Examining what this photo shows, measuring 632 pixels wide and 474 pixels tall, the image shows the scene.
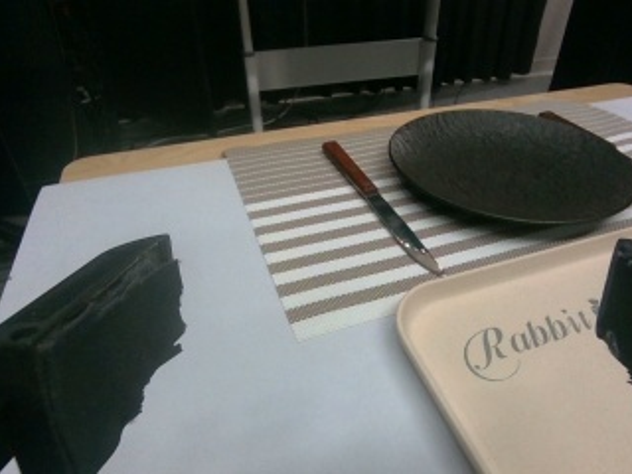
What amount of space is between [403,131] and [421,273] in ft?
0.592

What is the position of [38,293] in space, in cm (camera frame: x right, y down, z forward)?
(-17.5, 3.6, 28.4)

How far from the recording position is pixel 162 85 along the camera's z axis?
1.702 meters

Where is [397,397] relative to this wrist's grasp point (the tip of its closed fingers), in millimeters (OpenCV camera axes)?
(23, 78, 100)

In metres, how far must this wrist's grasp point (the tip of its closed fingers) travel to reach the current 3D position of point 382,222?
0.221

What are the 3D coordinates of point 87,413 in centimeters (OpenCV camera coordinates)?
(-3.3, 2.5, 6.4)

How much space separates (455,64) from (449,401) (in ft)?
8.173

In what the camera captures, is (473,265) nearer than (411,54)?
Yes

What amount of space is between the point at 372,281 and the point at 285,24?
1840 millimetres

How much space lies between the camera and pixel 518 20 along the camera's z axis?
7.547 feet

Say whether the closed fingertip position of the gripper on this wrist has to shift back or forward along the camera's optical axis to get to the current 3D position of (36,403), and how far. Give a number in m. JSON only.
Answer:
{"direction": "back", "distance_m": 0.053}

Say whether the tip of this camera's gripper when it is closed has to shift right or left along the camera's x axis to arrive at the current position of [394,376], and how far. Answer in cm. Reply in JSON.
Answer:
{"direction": "right", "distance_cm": 2.3}

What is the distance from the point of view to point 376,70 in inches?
69.53

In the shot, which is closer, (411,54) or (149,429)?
(149,429)

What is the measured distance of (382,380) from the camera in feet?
0.720

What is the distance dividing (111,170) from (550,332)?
421 millimetres

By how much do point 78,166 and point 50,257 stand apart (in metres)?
0.192

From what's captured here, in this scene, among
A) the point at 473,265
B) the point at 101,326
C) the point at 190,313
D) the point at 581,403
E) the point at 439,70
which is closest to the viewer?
the point at 101,326

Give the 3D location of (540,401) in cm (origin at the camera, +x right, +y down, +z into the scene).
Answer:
(11.0, 8.1, 20.1)

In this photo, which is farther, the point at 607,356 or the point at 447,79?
the point at 447,79

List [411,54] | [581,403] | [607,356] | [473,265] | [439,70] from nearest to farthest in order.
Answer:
1. [581,403]
2. [607,356]
3. [473,265]
4. [411,54]
5. [439,70]

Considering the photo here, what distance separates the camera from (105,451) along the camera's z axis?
0.067 m

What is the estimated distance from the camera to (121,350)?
7.1 cm

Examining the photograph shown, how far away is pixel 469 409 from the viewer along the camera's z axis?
0.200m

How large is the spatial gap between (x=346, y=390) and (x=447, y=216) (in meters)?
0.172

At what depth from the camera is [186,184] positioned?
388mm

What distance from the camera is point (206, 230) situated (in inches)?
13.05
